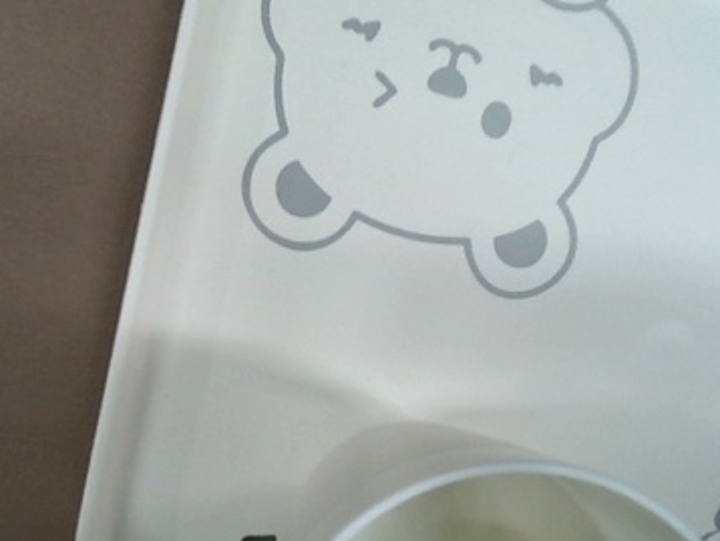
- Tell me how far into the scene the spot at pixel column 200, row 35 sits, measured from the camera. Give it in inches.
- ~7.8 inches
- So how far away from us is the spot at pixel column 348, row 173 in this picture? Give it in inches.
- ~8.3 inches
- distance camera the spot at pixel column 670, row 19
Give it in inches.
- ~8.7 inches
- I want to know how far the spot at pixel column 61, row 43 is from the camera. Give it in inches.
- ~7.9 inches
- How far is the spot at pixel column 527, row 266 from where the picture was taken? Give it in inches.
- ~8.7 inches
